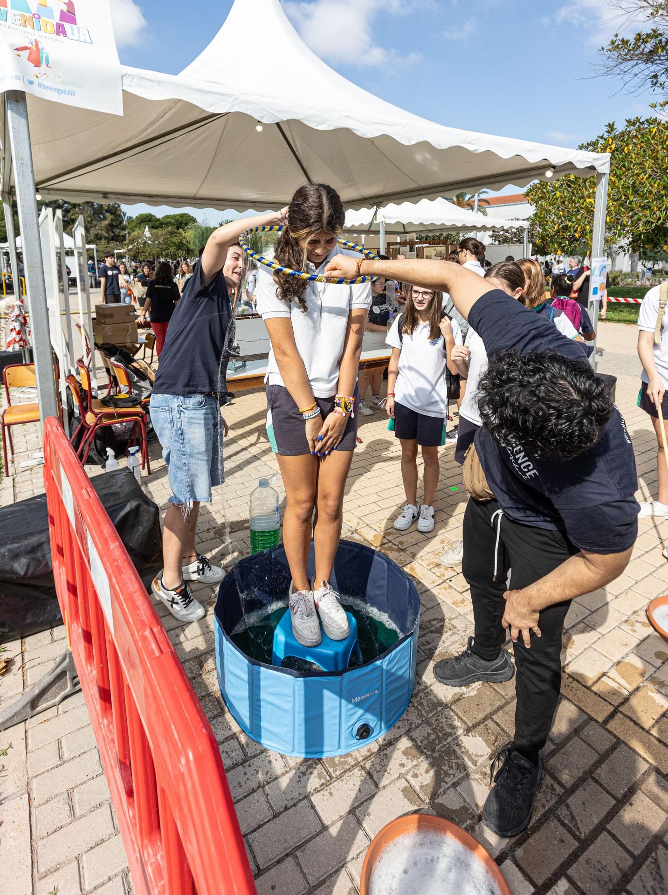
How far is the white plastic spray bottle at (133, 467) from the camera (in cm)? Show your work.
Edges: (137, 446), (139, 485)
Physical size ≈ 33.3 cm
Apparent size = √((139 − 137)² + (485 − 446)²) = 39 px
Focal length ≈ 530 px
Depth = focal length × physical size ÷ apparent size = 530 × 33.3 ÷ 39 = 452.5 cm
